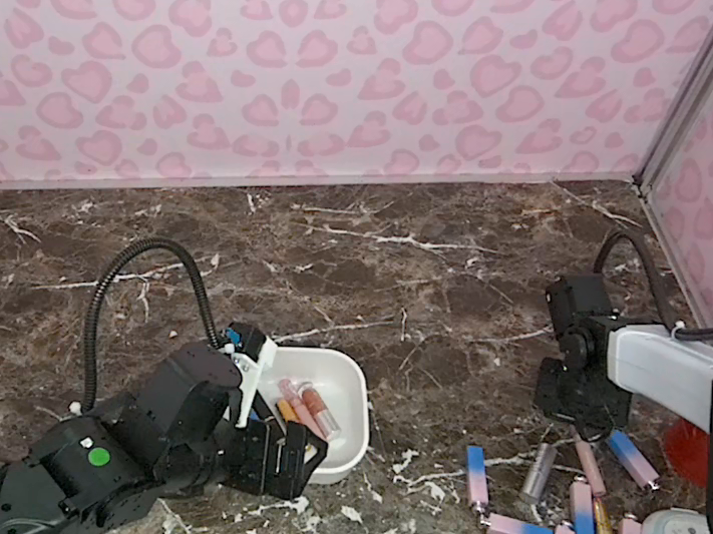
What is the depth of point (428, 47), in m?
1.09
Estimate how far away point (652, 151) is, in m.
1.22
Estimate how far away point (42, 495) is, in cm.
51.6
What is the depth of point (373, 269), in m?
1.13
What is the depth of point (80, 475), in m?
0.54
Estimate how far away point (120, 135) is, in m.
1.22
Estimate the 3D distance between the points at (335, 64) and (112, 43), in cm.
32.6
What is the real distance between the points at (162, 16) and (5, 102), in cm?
29.1
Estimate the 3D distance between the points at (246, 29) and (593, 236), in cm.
62.4
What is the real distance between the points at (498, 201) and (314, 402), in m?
0.49
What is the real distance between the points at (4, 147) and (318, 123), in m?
0.51
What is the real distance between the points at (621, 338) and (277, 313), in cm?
49.2
